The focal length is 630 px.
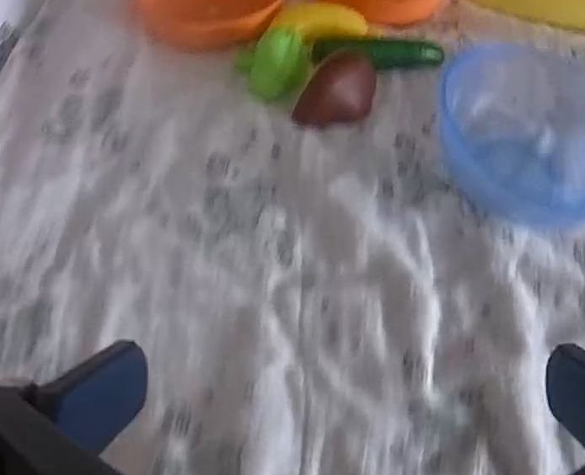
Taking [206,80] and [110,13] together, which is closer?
[206,80]

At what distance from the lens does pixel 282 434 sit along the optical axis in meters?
0.238

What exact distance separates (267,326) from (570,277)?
143mm

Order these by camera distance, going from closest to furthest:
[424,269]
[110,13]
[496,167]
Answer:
[424,269] → [496,167] → [110,13]

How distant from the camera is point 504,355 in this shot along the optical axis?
25.5cm

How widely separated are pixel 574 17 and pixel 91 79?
320 mm

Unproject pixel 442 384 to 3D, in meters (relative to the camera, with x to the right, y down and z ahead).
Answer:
(0.061, 0.062, 0.250)

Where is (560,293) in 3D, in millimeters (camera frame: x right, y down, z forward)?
(124, 27, 272)

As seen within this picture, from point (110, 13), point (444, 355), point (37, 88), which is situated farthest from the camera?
point (110, 13)

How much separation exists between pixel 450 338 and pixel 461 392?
0.026 meters

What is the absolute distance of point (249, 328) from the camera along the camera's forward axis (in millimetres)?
265

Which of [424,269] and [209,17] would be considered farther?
[209,17]

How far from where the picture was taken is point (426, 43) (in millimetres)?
351

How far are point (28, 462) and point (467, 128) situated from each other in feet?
0.880

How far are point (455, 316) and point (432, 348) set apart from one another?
0.77 inches

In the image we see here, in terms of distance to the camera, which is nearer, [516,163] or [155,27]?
[516,163]

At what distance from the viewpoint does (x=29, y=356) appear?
25.5 centimetres

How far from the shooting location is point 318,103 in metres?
0.320

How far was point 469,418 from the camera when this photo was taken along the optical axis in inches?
9.51

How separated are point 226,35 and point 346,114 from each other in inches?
3.43

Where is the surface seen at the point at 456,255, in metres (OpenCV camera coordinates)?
(0.076, 0.009, 0.284)

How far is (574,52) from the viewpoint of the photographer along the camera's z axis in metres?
0.374

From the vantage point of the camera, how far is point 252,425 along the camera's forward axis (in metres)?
0.240
